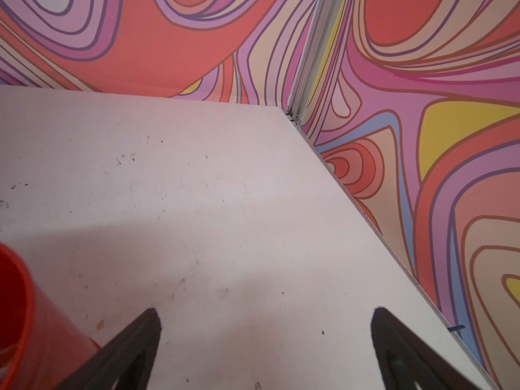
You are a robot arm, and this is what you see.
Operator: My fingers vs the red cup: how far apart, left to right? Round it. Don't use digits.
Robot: eight centimetres to the left
